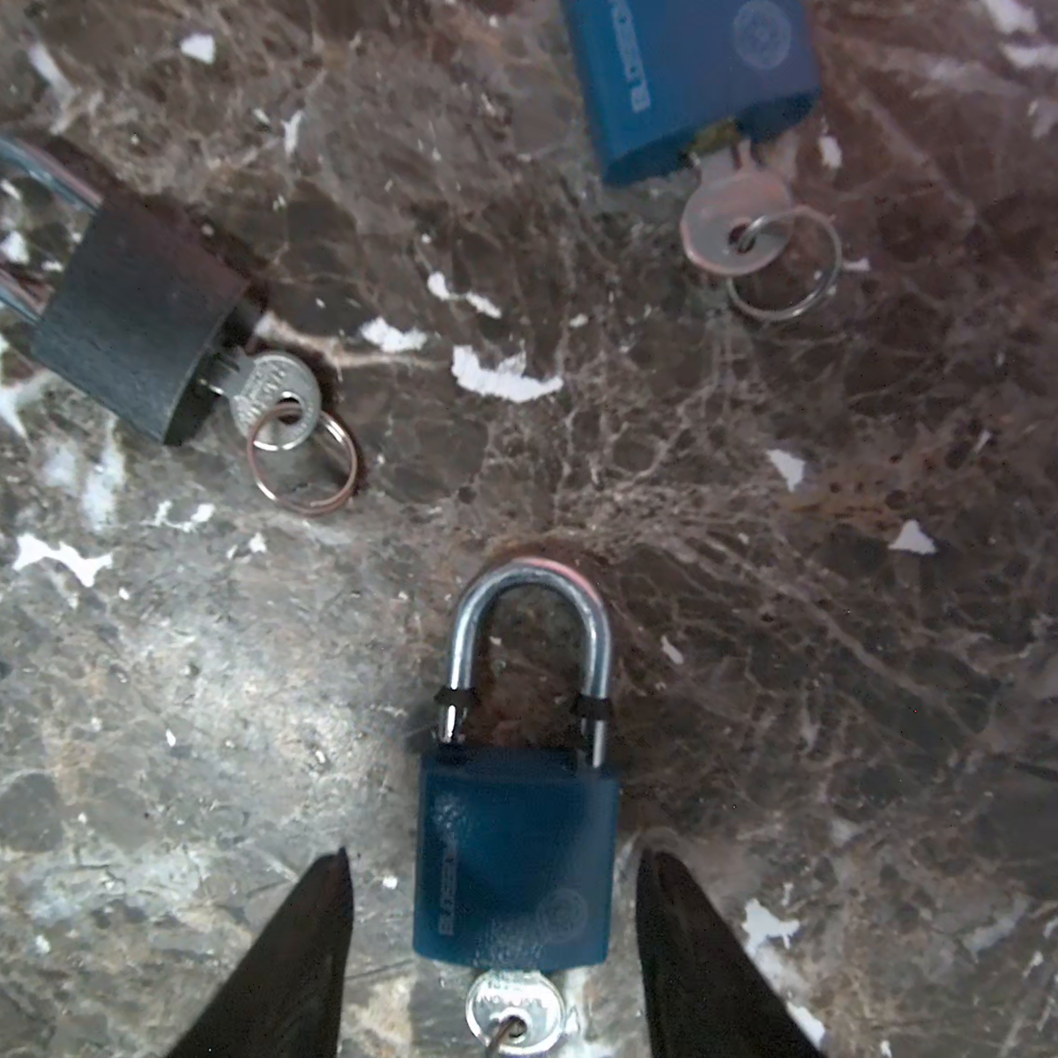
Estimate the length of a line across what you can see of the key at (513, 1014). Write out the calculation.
True size ≈ 2.0 cm
Opposite edges: (465, 1013), (566, 1016)
Size in the image = √((566 - 465)² + (1016 - 1013)²) = 101 px
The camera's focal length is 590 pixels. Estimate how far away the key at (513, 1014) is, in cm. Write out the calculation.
Distance = focal length · true size / size in the image = 590 · 2.0 / 101 = 11.7 cm
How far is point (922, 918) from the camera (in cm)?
12.2
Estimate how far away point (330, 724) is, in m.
0.120
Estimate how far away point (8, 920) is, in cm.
12.5
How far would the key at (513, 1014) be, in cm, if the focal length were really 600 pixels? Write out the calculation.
Distance = focal length · true size / size in the image = 600 · 2.0 / 101 = 11.9 cm
